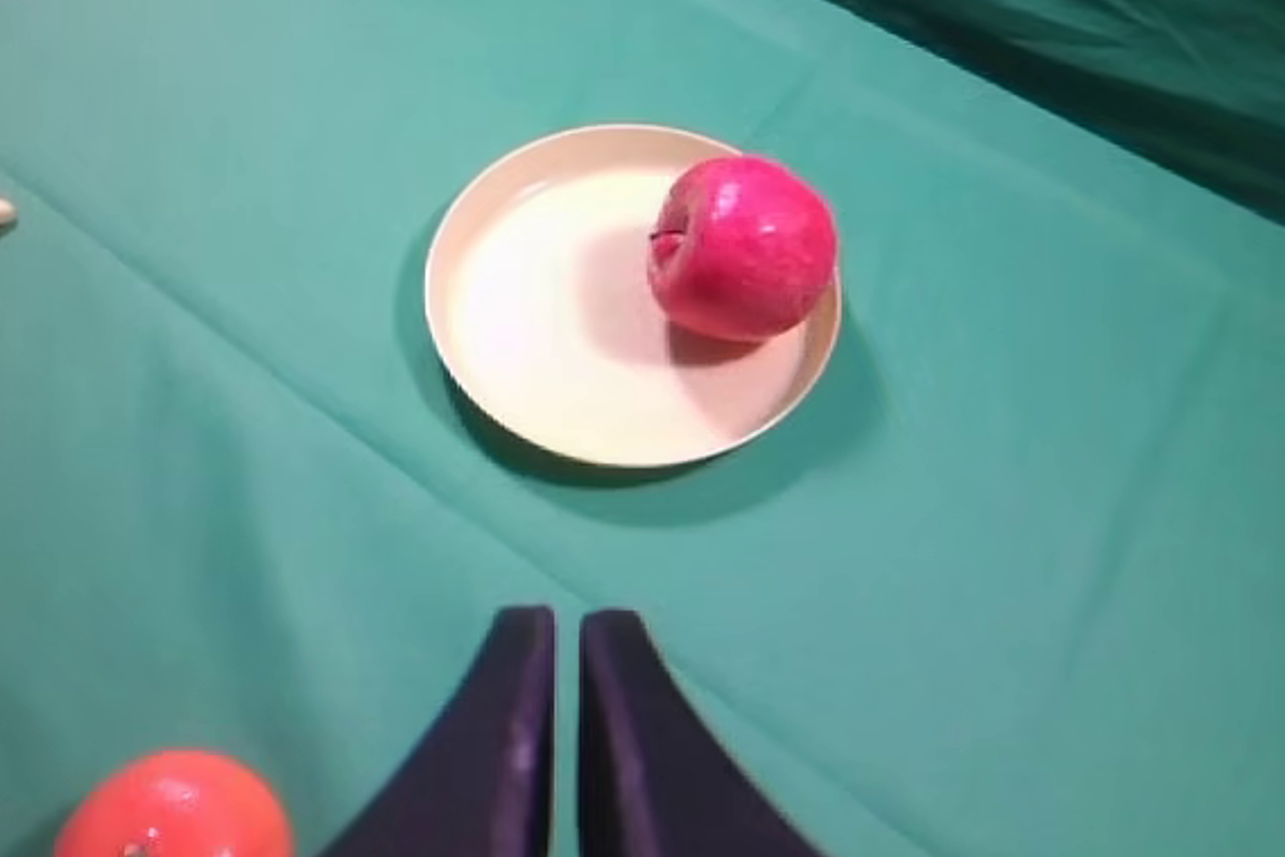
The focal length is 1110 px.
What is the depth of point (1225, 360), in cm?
50.3
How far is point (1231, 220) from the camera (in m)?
0.543
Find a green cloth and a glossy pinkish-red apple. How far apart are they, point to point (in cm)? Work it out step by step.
Green cloth: at (971, 609), depth ≈ 44.4 cm
Glossy pinkish-red apple: at (745, 236), depth ≈ 44.5 cm
Offset across the image ≈ 17.3 cm
Depth offset = 44.5 − 44.4 = 0.1 cm
Distance = √(offset across the image² + depth offset²) = √(17.3² + 0.1²) = 17.3 cm
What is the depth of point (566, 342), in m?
0.503
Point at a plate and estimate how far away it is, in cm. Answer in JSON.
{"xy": [553, 335], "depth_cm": 50.5}
